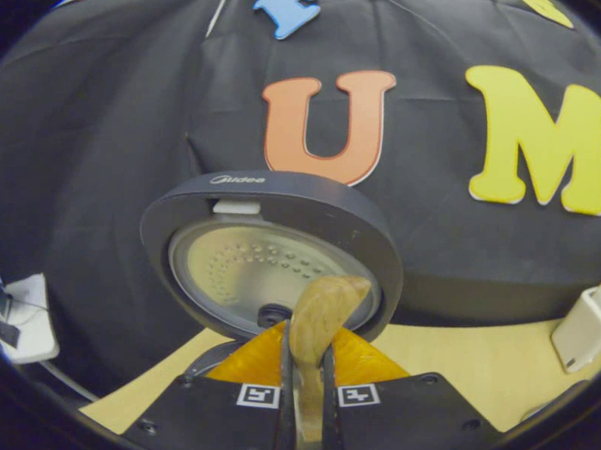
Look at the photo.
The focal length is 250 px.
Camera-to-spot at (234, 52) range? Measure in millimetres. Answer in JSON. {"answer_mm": 548}
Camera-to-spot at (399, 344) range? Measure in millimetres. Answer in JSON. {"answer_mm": 409}
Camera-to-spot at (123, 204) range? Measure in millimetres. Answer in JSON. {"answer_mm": 523}
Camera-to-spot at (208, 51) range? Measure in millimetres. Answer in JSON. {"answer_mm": 564}
